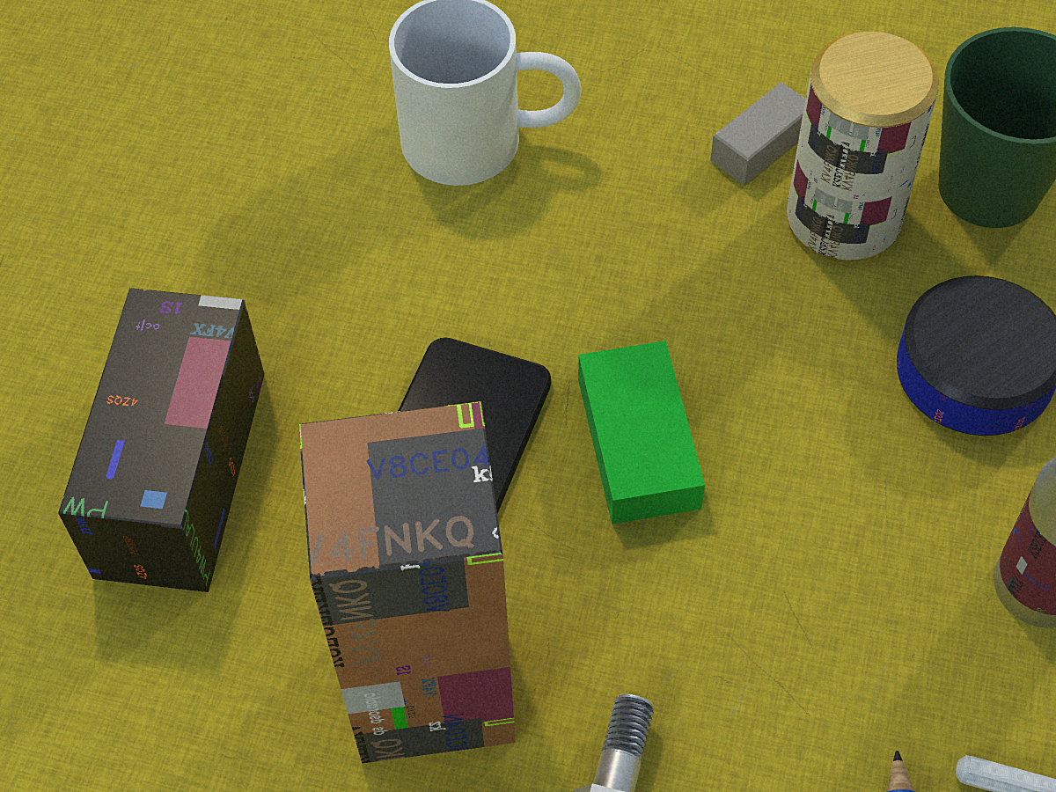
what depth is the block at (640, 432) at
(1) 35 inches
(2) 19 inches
1
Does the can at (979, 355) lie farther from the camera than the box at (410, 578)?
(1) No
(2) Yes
2
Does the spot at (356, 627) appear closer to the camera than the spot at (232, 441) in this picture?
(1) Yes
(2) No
1
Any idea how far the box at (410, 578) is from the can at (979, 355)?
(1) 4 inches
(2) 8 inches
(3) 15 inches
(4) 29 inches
3
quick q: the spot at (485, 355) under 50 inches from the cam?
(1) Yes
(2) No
1
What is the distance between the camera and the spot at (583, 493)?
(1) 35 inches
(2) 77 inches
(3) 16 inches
1
